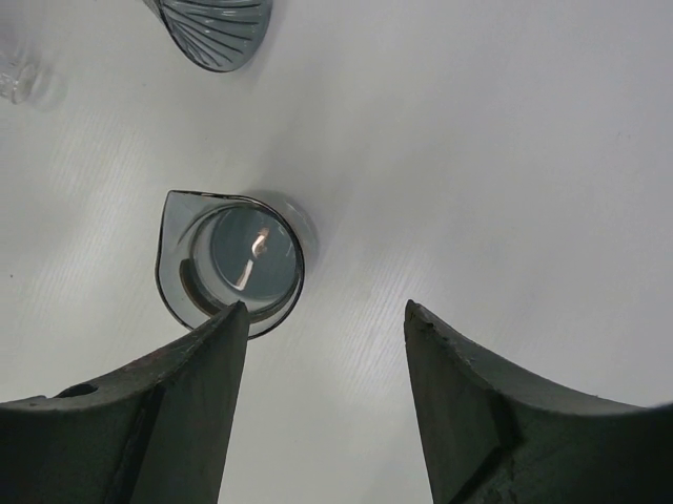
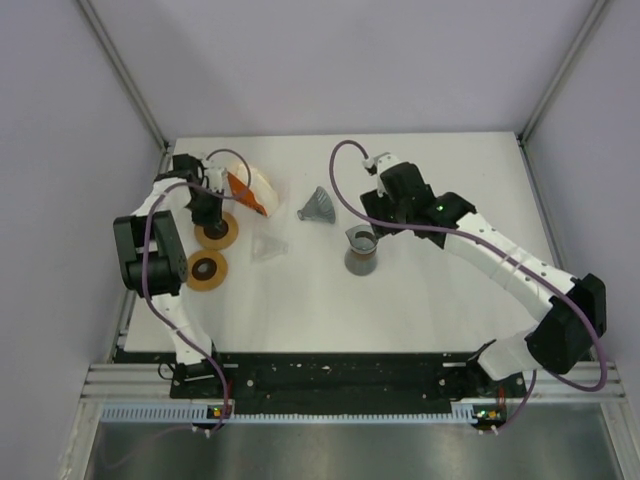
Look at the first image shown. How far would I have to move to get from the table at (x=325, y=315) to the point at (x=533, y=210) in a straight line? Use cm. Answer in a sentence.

The real-world distance between the table at (x=325, y=315) and the point at (x=533, y=210) is approximately 18.9 centimetres.

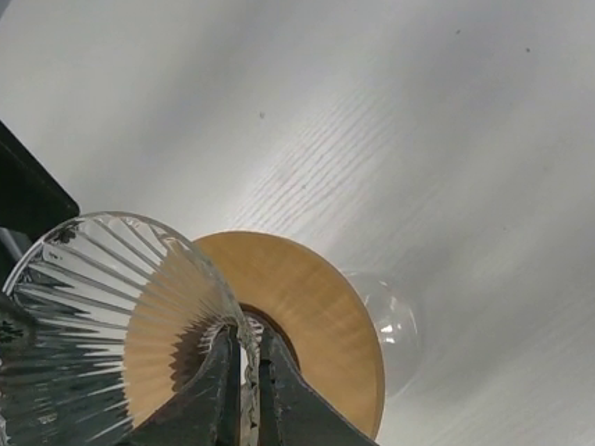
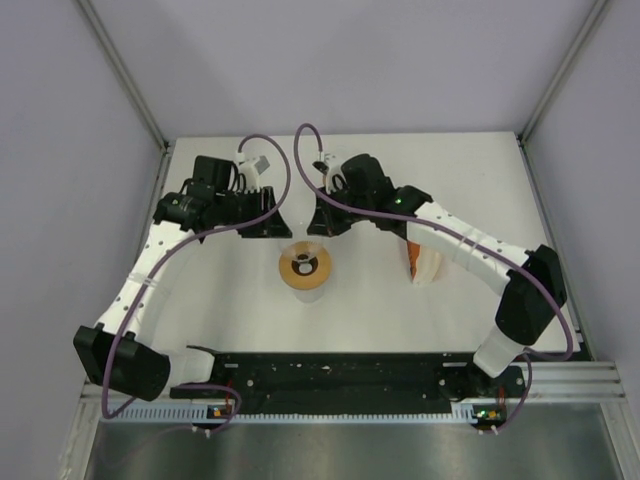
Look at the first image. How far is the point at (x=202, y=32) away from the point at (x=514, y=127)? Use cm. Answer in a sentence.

The point at (x=202, y=32) and the point at (x=514, y=127) are 24.8 centimetres apart.

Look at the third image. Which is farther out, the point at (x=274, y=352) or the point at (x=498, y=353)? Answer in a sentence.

Of the point at (x=274, y=352) and the point at (x=498, y=353), the one with the larger depth is the point at (x=498, y=353).

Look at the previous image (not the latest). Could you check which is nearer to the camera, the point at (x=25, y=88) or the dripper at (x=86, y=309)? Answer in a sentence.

Between the point at (x=25, y=88) and the dripper at (x=86, y=309), the one that comes first in depth is the dripper at (x=86, y=309).

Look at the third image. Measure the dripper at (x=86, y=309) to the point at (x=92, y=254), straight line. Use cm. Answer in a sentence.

Measured point to point, the dripper at (x=86, y=309) and the point at (x=92, y=254) are 2.2 centimetres apart.

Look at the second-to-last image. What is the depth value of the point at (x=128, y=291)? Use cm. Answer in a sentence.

In camera coordinates, the point at (x=128, y=291) has a depth of 18.8 centimetres.

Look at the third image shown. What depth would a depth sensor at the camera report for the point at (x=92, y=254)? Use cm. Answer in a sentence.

The point at (x=92, y=254) has a depth from the camera of 17.5 centimetres.

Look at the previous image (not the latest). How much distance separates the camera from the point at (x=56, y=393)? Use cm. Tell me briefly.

The point at (x=56, y=393) sits 17.7 centimetres from the camera.

